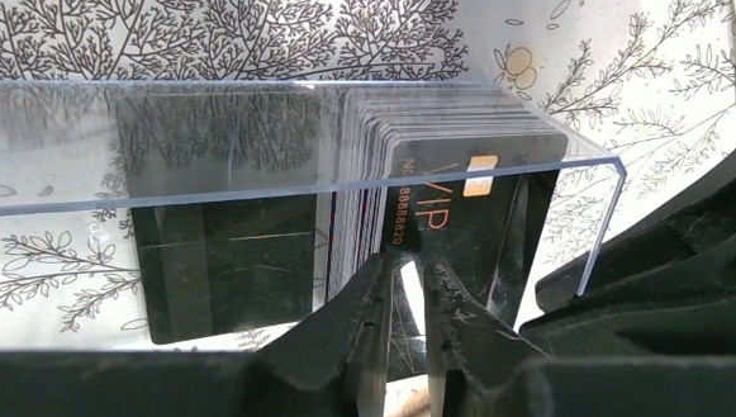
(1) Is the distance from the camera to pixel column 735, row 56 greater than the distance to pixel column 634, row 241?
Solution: yes
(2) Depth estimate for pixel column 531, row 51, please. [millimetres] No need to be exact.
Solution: 180
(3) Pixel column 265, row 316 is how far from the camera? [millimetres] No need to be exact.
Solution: 196
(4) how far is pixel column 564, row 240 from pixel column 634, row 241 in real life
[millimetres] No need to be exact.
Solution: 90
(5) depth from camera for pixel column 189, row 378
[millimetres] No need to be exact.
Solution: 34
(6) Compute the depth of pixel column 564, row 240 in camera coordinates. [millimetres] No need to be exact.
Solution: 238
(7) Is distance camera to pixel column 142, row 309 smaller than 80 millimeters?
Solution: no
